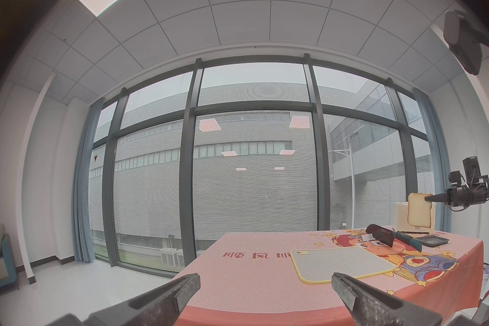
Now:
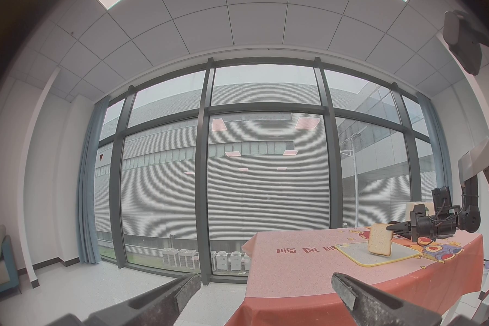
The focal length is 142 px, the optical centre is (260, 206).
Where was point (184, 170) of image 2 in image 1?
[173, 170]
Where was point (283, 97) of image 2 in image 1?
[272, 95]
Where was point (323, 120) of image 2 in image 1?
[312, 118]
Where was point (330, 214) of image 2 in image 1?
[320, 215]
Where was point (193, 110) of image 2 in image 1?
[181, 110]
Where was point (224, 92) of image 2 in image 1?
[213, 93]
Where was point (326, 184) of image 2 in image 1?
[315, 184]
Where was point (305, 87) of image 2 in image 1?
[294, 85]
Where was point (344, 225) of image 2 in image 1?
[335, 227]
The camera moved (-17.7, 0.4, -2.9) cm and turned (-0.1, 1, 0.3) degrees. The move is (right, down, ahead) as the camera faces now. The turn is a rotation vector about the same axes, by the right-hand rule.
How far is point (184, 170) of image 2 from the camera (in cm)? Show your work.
In image 1: (173, 170)
Lens distortion: too large to triangulate
Depth by eye ≈ 152.2 cm
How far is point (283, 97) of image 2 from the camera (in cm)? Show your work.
In image 1: (272, 95)
Lens distortion: too large to triangulate
Depth by eye ≈ 147.8 cm
